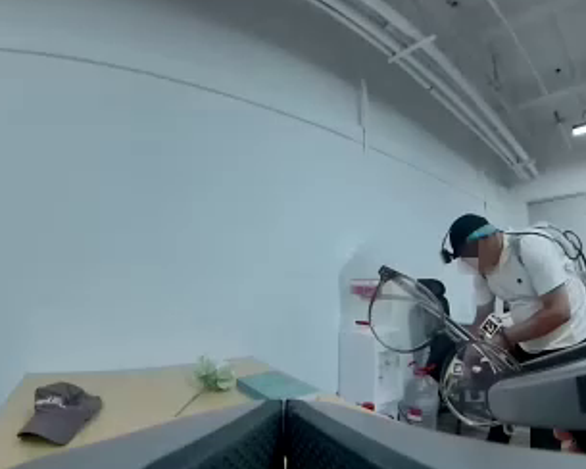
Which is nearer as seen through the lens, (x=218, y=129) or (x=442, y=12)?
(x=218, y=129)

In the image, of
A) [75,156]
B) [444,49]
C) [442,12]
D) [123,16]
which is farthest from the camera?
[444,49]

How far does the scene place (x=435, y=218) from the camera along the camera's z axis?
286.5 cm

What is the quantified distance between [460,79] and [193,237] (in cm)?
276.9

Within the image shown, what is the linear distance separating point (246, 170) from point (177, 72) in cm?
73.2

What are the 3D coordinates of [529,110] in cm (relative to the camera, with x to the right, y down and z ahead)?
(376.0, -204.9, 377.8)

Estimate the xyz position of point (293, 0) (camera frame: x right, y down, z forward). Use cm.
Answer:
(0.9, -207.9, 223.1)

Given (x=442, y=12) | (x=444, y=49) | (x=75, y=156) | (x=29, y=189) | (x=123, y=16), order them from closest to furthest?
(x=29, y=189) → (x=75, y=156) → (x=123, y=16) → (x=442, y=12) → (x=444, y=49)

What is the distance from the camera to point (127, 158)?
52.71 inches

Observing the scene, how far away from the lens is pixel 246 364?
4.487 ft

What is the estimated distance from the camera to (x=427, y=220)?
2.777 meters

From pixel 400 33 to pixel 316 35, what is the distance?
2.344 ft

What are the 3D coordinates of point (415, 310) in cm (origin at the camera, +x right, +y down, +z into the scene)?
(109.5, 66.2, 241.0)

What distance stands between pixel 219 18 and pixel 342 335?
2.383 meters

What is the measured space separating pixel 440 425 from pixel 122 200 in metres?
2.665

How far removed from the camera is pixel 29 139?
1.069 m

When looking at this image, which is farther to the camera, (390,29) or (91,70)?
(390,29)

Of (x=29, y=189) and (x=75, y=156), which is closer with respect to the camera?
(x=29, y=189)

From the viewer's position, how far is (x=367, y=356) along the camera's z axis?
1.688m

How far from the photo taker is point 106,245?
1.218 meters

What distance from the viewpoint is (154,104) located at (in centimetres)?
145.7

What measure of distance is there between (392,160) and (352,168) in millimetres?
584

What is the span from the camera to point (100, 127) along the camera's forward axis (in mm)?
1278
